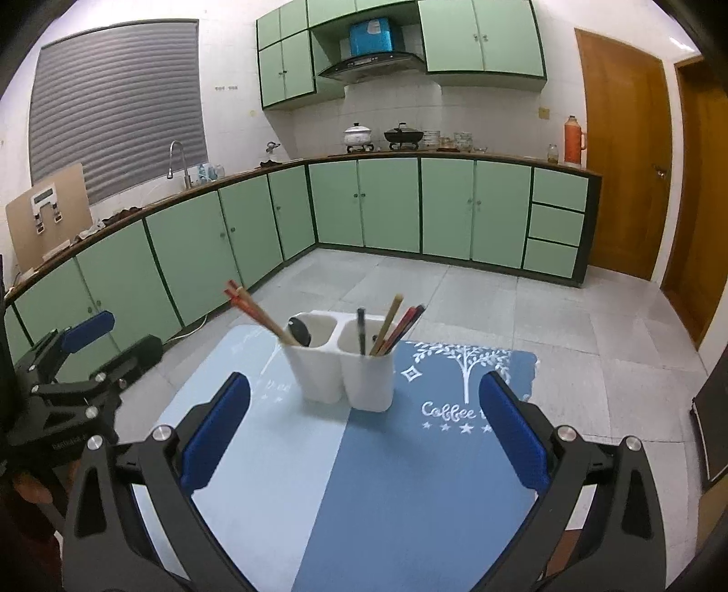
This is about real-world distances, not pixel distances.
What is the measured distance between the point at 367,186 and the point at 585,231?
1526mm

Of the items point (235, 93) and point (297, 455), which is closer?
point (297, 455)

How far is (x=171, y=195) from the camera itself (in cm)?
152.7

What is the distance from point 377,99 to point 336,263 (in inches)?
58.60

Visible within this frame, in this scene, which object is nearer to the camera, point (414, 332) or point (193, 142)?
point (414, 332)

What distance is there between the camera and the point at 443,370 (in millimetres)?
433

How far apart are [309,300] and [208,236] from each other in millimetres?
724

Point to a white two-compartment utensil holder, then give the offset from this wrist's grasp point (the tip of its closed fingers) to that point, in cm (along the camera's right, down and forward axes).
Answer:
(346, 364), offset (-2.4, 4.5, 20.3)

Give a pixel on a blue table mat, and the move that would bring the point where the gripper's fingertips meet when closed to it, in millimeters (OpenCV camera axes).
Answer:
[387,478], offset (26, 183, 158)

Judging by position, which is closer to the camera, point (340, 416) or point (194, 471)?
point (194, 471)

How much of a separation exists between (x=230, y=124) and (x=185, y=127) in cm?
43.0

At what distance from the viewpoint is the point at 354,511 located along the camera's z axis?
25.2 centimetres

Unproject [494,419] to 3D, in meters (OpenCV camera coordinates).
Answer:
(0.052, 0.049, 0.097)

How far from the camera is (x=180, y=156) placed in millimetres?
1503

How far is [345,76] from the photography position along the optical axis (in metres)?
1.715

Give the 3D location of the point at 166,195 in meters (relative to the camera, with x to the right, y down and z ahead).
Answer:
(-1.402, -0.722, 1.500)

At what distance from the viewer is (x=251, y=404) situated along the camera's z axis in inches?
15.66

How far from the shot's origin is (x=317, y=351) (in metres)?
0.329

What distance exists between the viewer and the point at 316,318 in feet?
1.283
